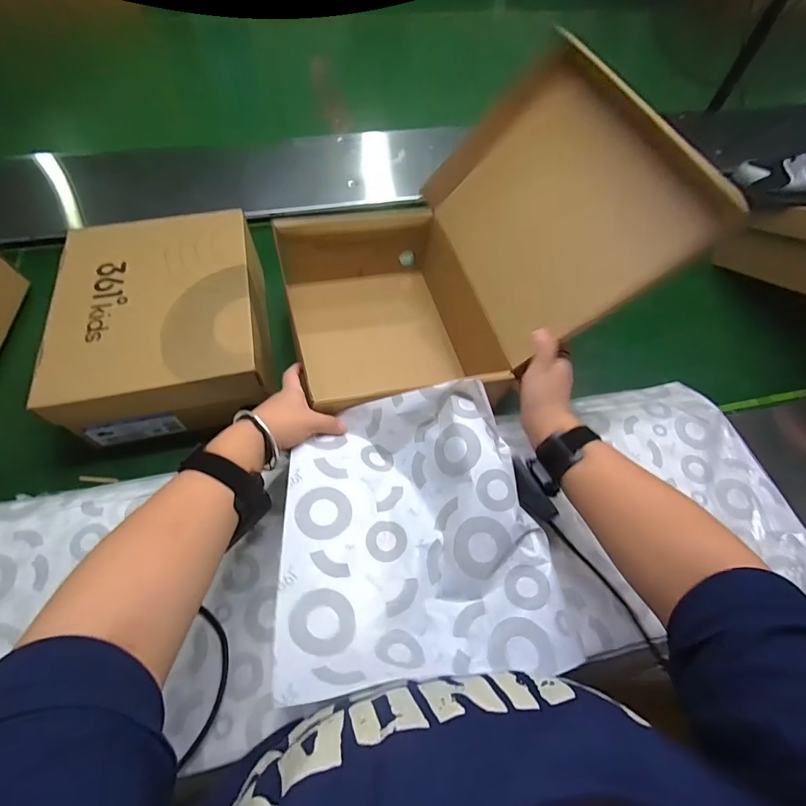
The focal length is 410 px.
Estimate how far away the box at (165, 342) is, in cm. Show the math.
Opposite edges: (33, 374), (275, 374)
Real size ~ 32.5 cm
Apparent size = 275 - 33 = 242 px
Distance = focal length * real size / apparent size = 410 * 32.5 / 242 = 55.1 cm
